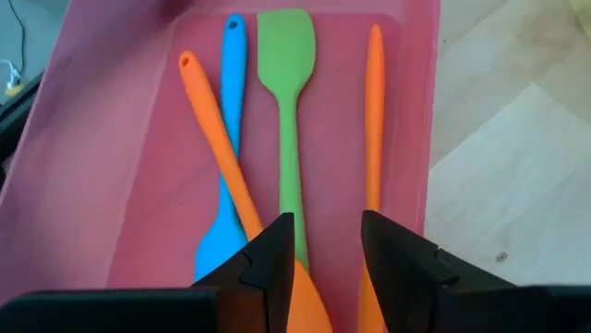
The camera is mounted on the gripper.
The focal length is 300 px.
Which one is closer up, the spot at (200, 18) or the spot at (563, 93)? the spot at (563, 93)
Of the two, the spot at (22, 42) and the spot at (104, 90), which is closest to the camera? the spot at (104, 90)
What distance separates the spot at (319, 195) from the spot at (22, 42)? 224.7 centimetres
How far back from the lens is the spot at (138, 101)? 21.1 centimetres
